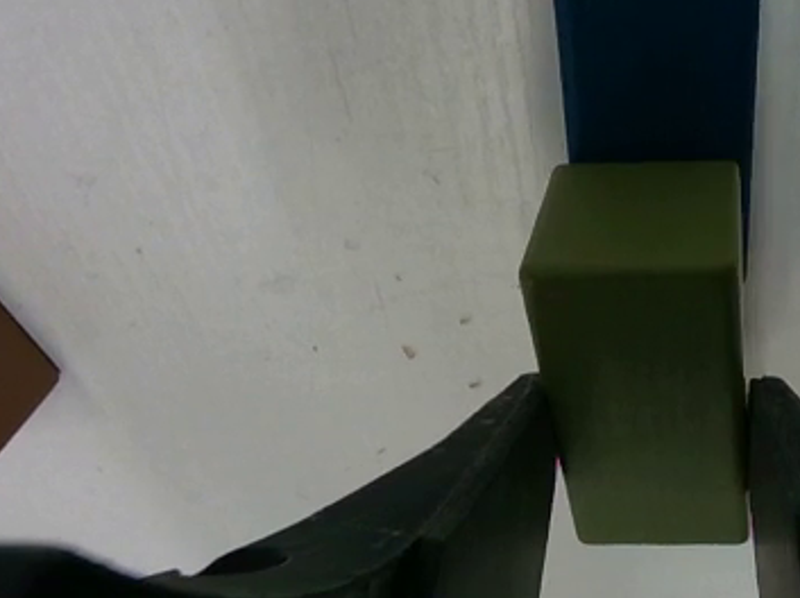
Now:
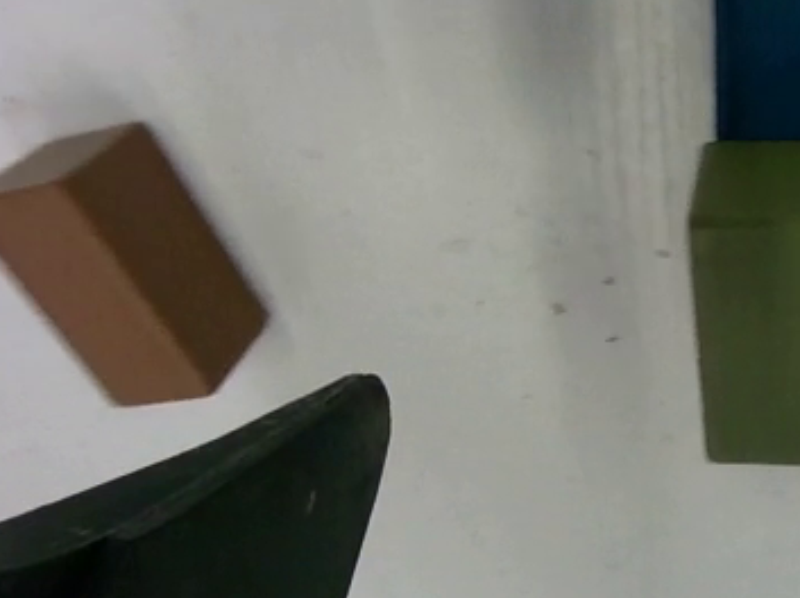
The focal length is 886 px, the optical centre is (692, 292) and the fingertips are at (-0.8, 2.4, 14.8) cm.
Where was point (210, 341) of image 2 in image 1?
out of view
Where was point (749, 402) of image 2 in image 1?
[620, 479]
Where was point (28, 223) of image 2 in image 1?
out of view
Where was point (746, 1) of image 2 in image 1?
out of view
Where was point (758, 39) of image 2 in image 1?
[611, 39]
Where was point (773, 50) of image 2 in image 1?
[632, 52]
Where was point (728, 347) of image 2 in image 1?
[585, 422]
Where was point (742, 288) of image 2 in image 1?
[599, 349]
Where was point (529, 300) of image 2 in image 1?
[372, 343]
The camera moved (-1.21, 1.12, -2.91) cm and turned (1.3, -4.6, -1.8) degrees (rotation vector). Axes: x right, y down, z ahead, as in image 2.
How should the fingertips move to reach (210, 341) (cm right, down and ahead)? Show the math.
Same point in image 1: out of view, so can't triangulate
Depth ≈ 20.8 cm
Right of the camera = (x - centre x) · depth / focal length = (210 - 692) · 20.8 / 886 = -11.3 cm
Down from the camera = (y - centre y) · depth / focal length = (341 - 292) · 20.8 / 886 = 1.2 cm
Offset = (right, down, depth) - fingertips = (-11.3, 1.2, 20.8) - (-0.8, 2.4, 14.8) = (-10.5, -1.2, 6.0) cm
Would the fingertips close on that exact spot? no
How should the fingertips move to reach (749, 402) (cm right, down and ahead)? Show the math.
Same point in image 1: (620, 479)
Lens distortion: small
With the camera's turn undone = (620, 479) rotated by (-1.3, 4.6, 1.8) degrees = (685, 498)
Parallax in y = 498 - 402 = 96 px
Pixels from centre = 498 - 292 = 206 px
Depth = (focal length · move down - pixels from centre · move ahead) / parallax = (886 · 1.12 - 206 · (-2.91)) / 96 = (992.32 - (-599.46)) / 96 = 1591.78 / 96 = 16.6 cm
Right of the camera = (x - centre x) · depth / focal length = (749 - 692) · 16.6 / 886 = 1.1 cm
Down from the camera = (y - centre y) · depth / focal length = (402 - 292) · 16.6 / 886 = 2.1 cm
Offset = (right, down, depth) - fingertips = (1.1, 2.1, 16.6) - (-0.8, 2.4, 14.8) = (1.9, -0.3, 1.8) cm
Would the fingertips close on that exact spot? maybe
